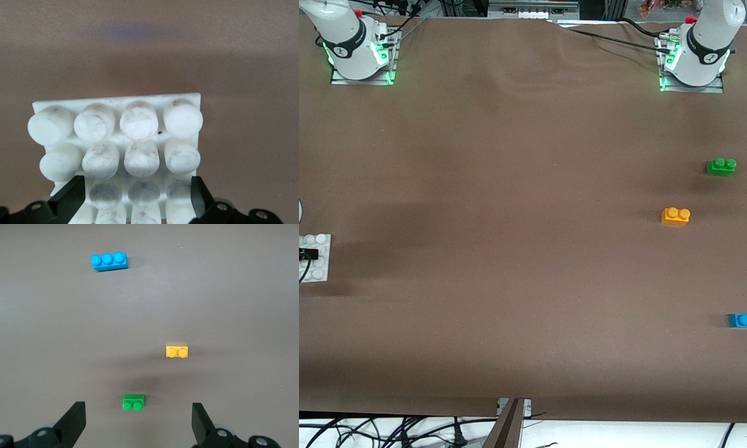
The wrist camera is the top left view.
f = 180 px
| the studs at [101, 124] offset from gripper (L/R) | 0.023 m left. |
